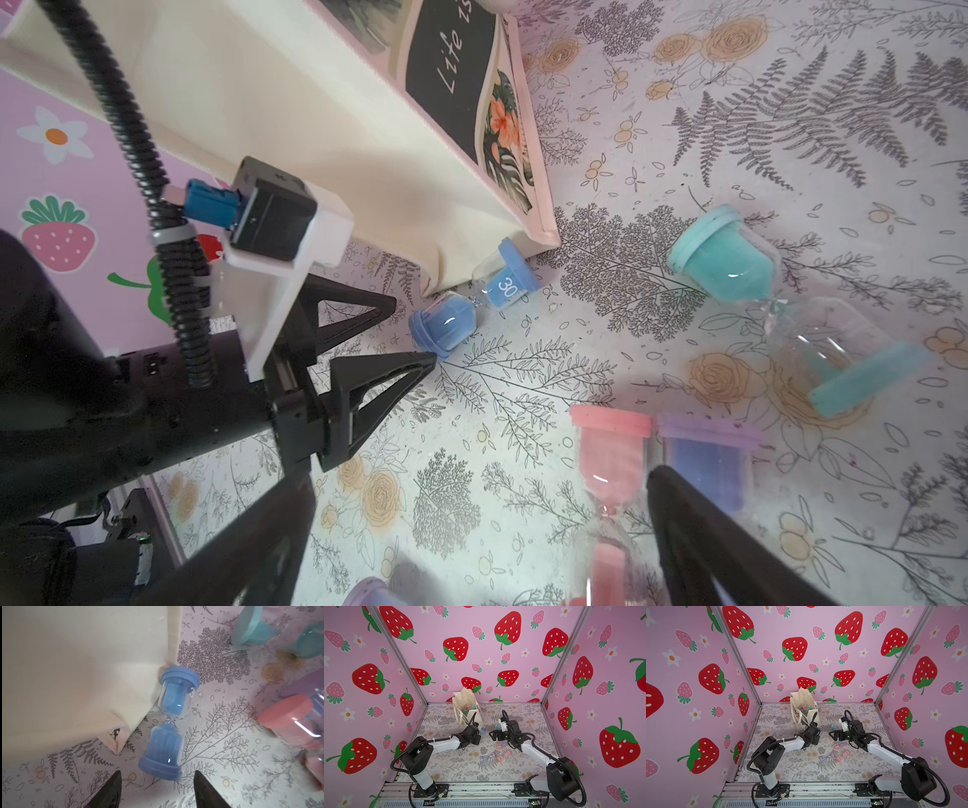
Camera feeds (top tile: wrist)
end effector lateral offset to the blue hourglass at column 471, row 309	Left 0.7 centimetres
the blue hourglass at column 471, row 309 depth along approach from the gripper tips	17.0 centimetres
